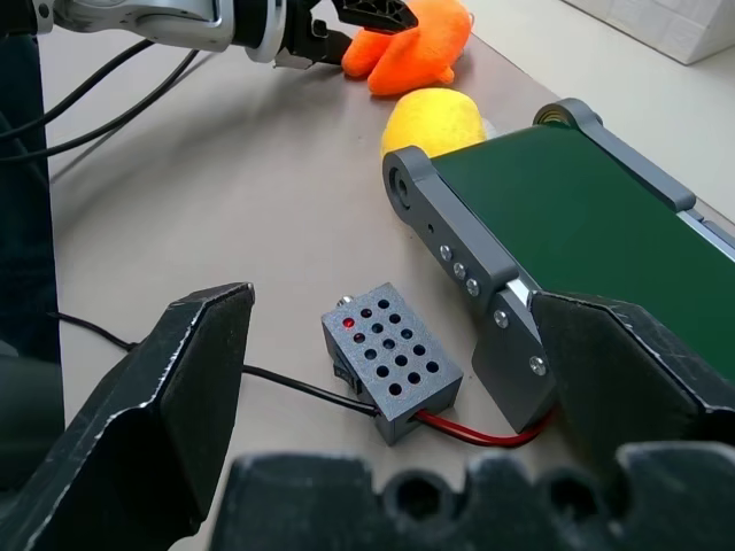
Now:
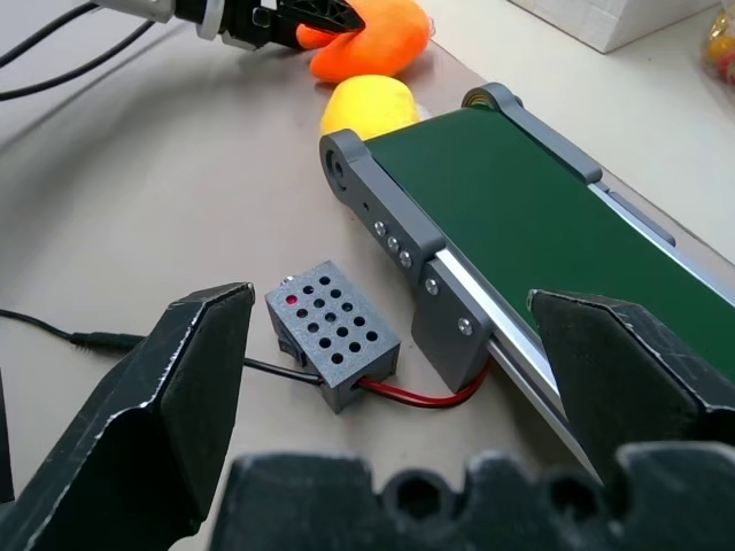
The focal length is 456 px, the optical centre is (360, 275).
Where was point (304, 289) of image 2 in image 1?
[362, 312]
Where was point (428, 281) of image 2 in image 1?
[498, 313]
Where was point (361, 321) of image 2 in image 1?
[421, 350]
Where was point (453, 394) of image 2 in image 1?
[516, 434]
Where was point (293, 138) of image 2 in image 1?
[352, 152]
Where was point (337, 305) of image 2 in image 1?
[395, 332]
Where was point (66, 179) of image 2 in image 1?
[130, 188]
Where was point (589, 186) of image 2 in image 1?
[680, 214]
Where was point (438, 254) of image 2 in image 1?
[509, 284]
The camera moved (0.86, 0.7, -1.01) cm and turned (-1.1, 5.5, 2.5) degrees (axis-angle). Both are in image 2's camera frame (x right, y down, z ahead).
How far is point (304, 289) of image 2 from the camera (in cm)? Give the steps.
In image 1: (362, 312)
Lens distortion: small
With the camera's turn undone = (362, 312) rotated by (1.1, -5.5, -2.5) degrees = (320, 304)
Parallax in x = 320 - 304 = 16 px
Pixels from centre = 320 - 360 = -40 px
Depth = (focal length * move right - pixels from centre * move ahead) / parallax = (456 * 0.86 - (-40) * (-1.01)) / 16 = (392.16 - 40.4) / 16 = 351.76 / 16 = 22.0 cm
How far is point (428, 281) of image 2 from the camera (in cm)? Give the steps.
In image 1: (498, 313)
Lens distortion: small
With the camera's turn undone = (498, 313) rotated by (1.1, -5.5, -2.5) degrees = (453, 298)
Parallax in x = 453 - 428 = 25 px
Pixels from centre = 453 - 360 = 93 px
Depth = (focal length * move right - pixels from centre * move ahead) / parallax = (456 * 0.86 - 93 * (-1.01)) / 25 = (392.16 - (-93.93)) / 25 = 486.09 / 25 = 19.4 cm
